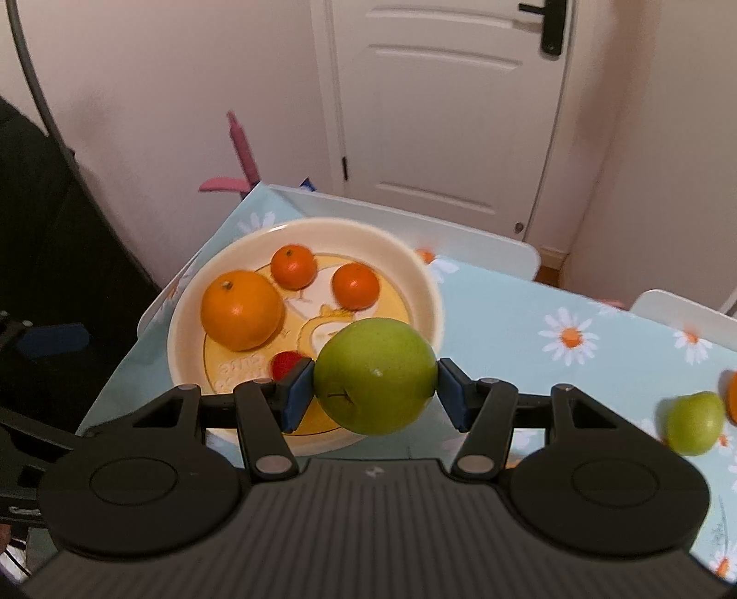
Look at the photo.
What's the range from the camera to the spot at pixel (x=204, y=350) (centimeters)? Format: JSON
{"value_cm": 24.0}
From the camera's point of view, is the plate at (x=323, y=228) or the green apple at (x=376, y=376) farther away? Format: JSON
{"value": "plate"}
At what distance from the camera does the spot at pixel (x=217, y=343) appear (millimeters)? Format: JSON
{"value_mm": 229}
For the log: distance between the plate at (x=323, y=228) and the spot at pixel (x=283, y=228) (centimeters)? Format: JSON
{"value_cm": 3.6}
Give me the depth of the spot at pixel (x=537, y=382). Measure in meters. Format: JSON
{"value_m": 0.224}
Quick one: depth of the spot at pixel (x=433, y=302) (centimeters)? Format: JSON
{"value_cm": 23.4}
